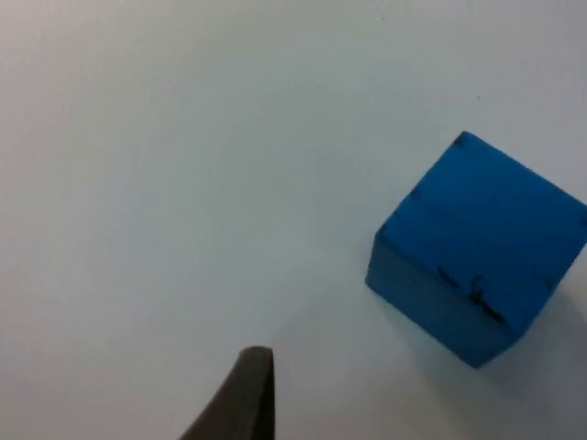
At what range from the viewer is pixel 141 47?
0.25 m

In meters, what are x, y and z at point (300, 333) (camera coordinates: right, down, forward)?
(0.003, 0.035, 0.200)

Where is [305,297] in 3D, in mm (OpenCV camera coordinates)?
(5, 23, 206)

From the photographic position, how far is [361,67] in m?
0.25

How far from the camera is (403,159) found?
229 mm

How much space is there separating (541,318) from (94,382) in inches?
6.27

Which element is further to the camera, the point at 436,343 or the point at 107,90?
the point at 107,90

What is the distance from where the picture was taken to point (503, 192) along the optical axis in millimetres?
169

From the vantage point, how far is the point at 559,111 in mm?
239

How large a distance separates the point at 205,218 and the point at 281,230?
0.098ft

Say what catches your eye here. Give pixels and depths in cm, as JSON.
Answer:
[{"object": "blue cube", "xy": [477, 248], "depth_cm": 16.1}]

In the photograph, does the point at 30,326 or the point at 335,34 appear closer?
the point at 30,326

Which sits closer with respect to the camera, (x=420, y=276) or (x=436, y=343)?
(x=420, y=276)

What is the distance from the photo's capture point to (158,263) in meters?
0.21

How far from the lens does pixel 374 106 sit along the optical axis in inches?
9.43

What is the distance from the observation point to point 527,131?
0.23m

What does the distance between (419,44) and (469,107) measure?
39 millimetres

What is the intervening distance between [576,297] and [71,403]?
18.2 cm
